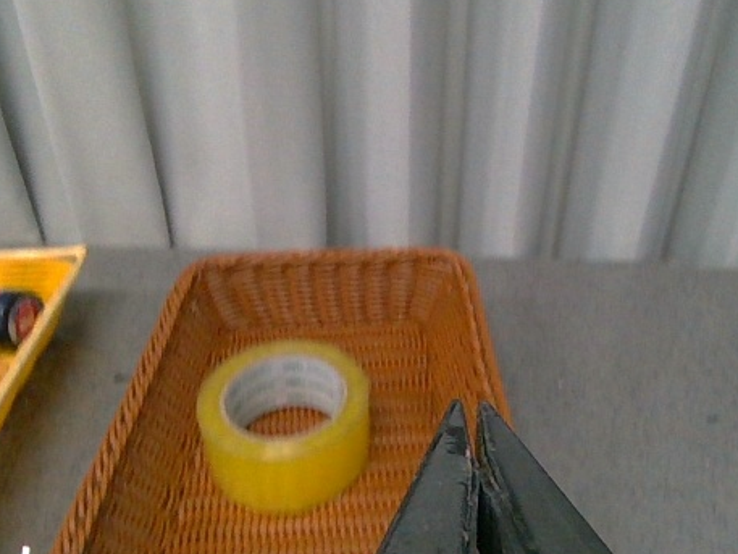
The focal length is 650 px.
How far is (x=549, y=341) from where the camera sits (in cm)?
57.8

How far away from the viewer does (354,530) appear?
40.1 centimetres

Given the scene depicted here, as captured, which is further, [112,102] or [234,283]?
[112,102]

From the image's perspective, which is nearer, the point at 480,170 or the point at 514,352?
the point at 514,352

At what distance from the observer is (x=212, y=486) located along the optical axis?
430 mm

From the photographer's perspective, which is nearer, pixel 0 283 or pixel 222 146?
pixel 0 283

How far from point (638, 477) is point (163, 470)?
322 mm

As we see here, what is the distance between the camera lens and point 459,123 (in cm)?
66.6

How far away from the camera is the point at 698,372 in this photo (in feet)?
1.759

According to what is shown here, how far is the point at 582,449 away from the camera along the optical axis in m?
0.463

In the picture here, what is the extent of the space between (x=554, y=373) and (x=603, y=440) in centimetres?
7.8

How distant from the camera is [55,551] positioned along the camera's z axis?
12.93 inches

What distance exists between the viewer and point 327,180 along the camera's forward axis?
27.58 inches

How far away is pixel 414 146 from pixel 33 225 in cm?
43.9

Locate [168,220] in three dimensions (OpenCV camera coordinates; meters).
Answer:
(-0.224, -0.064, 0.732)

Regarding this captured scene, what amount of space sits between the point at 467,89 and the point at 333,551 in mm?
456

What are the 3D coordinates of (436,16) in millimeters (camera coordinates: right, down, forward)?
(64, -243, 595)

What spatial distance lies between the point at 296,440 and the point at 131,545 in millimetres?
108

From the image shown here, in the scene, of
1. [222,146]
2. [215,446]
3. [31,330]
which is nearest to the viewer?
[215,446]

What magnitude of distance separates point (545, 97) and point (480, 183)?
0.116m

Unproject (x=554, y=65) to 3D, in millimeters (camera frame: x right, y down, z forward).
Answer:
(178, -203, 604)

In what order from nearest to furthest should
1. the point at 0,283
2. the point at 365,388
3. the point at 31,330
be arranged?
the point at 365,388 → the point at 31,330 → the point at 0,283

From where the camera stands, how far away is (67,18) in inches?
22.62
